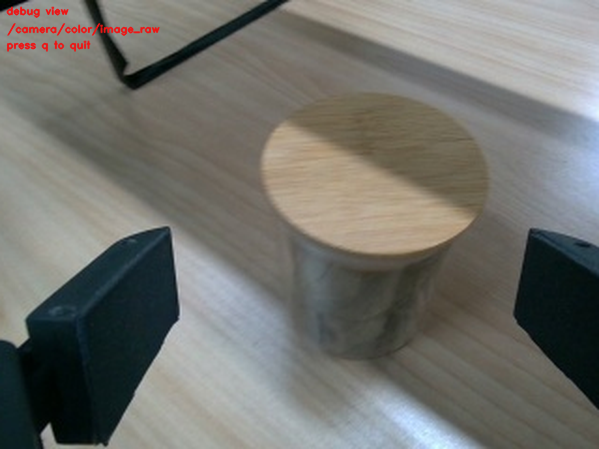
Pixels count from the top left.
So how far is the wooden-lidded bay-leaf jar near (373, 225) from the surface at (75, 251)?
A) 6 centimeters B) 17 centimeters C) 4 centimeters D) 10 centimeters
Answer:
B) 17 centimeters
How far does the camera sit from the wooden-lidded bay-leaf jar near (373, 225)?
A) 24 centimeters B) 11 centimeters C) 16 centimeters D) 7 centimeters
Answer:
B) 11 centimeters
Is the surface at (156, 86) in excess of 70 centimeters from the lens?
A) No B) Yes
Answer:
A) No
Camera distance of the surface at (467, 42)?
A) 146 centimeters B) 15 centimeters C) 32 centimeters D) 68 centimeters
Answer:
C) 32 centimeters
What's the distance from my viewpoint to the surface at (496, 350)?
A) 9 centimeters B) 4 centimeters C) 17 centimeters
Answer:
C) 17 centimeters
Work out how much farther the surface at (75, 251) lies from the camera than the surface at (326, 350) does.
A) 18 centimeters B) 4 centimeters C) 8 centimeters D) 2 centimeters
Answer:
B) 4 centimeters
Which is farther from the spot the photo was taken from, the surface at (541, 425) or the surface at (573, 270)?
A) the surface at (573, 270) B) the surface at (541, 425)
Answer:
B) the surface at (541, 425)
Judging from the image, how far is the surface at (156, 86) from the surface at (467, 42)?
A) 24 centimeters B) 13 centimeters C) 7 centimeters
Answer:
A) 24 centimeters
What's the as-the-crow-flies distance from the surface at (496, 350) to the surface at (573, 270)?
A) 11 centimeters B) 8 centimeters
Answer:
A) 11 centimeters
